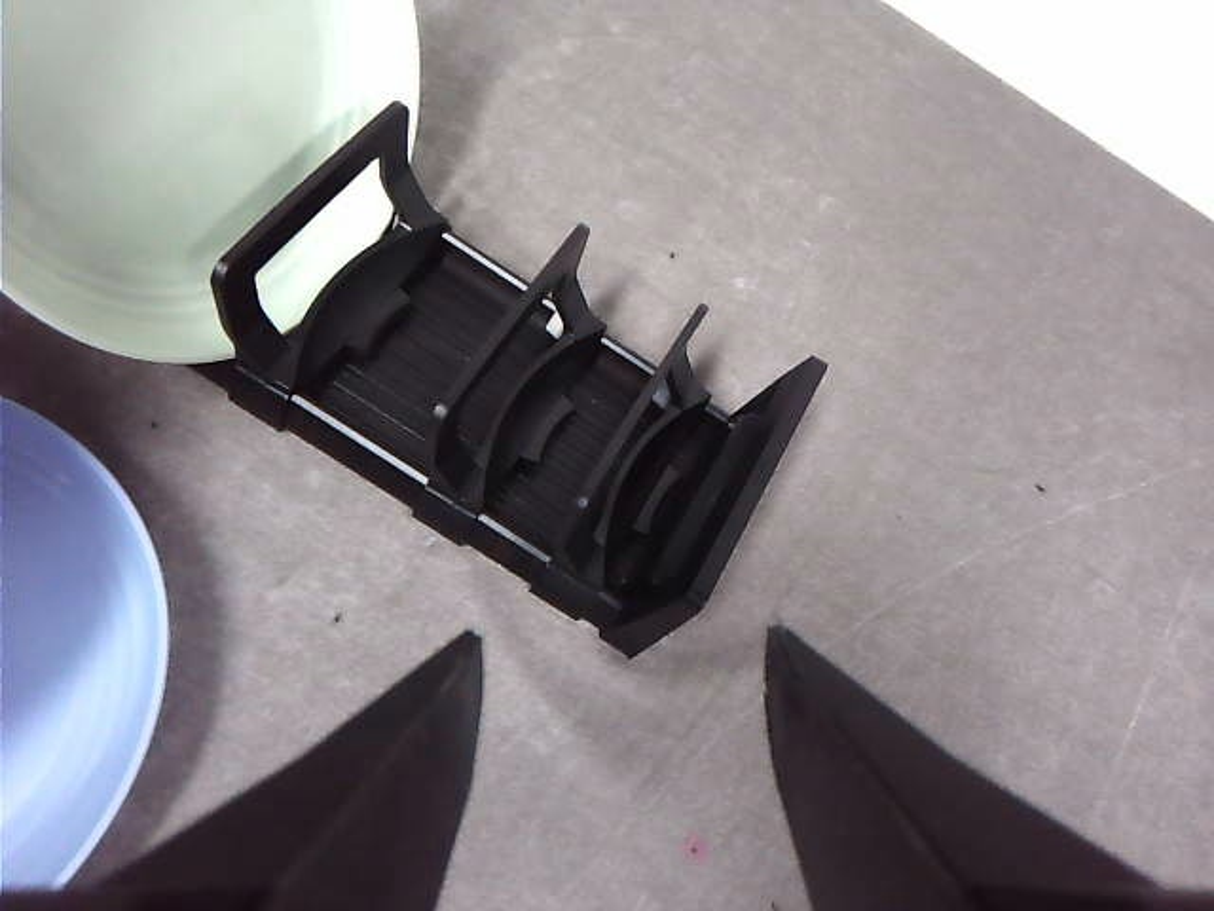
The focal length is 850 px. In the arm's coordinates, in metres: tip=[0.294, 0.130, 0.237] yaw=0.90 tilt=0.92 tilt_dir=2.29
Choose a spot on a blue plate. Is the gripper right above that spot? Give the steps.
Blue plate: at (82, 587)
Spot straight below the gripper: (476, 831)
Gap right in the image ~ -0.139 m
Gap up in the image ~ 0.067 m
Image right, in the arm's axes = (cos(yaw), sin(yaw)) = (cos(0.90), sin(0.90)) = (0.622, 0.783)
Image up, in the arm's axes = (-sin(yaw), cos(yaw)) = (-0.783, 0.622)
Move = gap right * image right + gap up * image up = -0.139 * (0.622, 0.783) + 0.067 * (-0.783, 0.622) = (-0.139, -0.067) m
Goal = tip + move = (0.294, 0.130) + (-0.139, -0.067) = (0.155, 0.063) m
Length of the move = sqrt((-0.139)**2 + (-0.067)**2) = 0.154 m
Lined up (within 0.02 m)? 0.154 >= 0.02, so no
